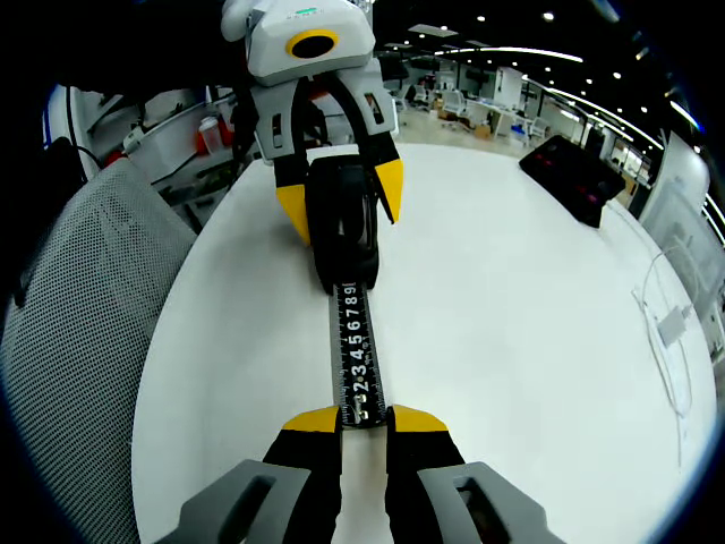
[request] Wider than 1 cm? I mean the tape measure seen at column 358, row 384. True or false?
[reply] true
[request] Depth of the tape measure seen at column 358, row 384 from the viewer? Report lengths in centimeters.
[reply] It's about 12.6 cm away.
